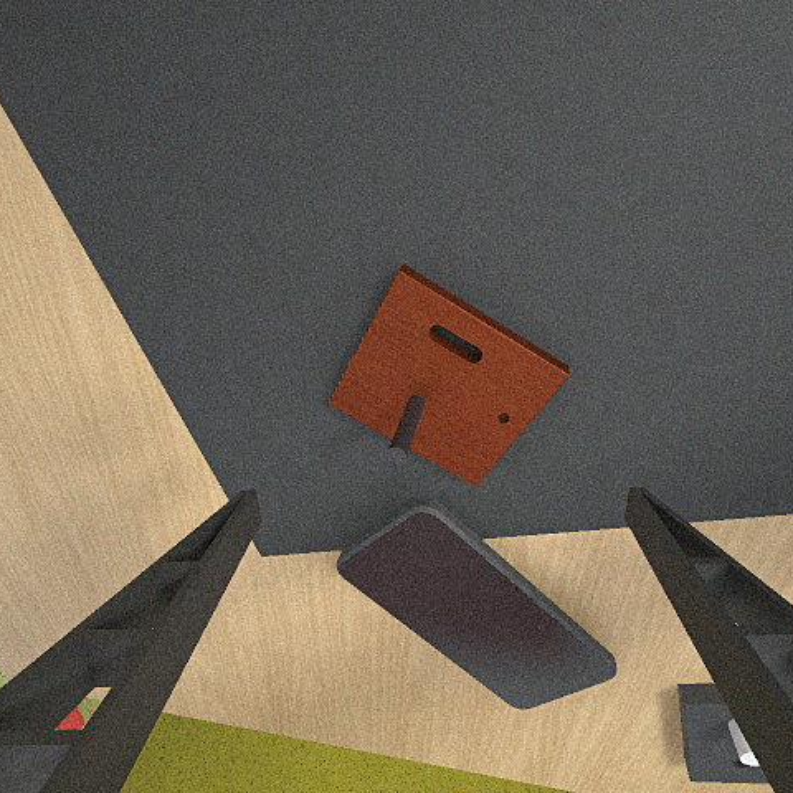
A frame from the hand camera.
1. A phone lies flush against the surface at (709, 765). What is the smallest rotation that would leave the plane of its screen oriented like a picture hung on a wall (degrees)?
90°.
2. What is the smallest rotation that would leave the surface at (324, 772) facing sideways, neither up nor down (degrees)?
0°.
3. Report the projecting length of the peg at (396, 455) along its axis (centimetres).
3.4 cm.
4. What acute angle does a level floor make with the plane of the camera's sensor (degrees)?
32°.
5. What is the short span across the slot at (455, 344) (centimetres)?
0.6 cm.
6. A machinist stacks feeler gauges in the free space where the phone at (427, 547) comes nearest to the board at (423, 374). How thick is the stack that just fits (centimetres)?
2.2 cm.
